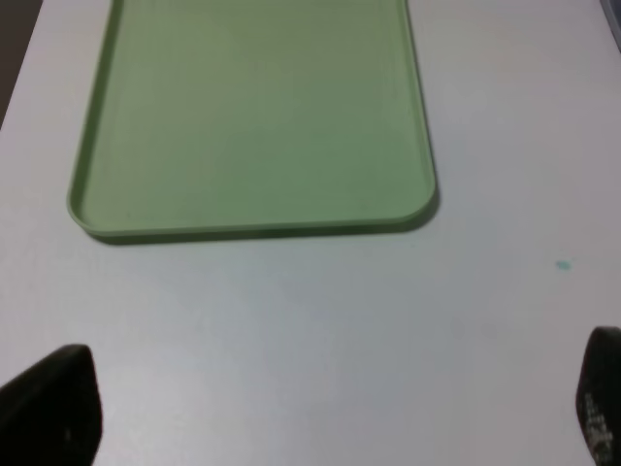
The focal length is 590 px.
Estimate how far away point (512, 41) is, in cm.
52.1
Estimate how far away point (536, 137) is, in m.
0.46
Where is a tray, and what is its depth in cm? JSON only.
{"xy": [253, 230], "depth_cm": 42.4}
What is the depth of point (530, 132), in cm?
46.5
